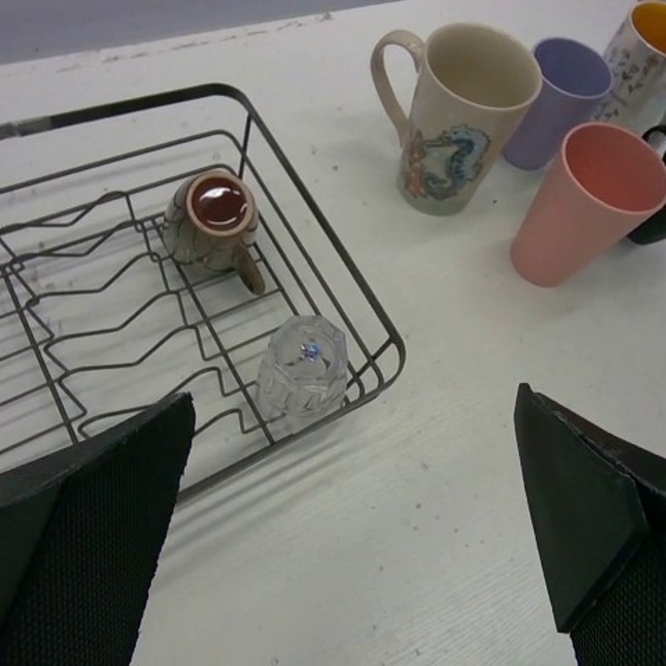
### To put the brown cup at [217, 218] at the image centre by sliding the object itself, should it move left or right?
right

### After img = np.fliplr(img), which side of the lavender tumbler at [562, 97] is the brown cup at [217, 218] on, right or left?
right

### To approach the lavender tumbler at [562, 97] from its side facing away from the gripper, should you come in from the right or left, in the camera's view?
right

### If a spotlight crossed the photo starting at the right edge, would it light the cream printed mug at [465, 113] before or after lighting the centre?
before

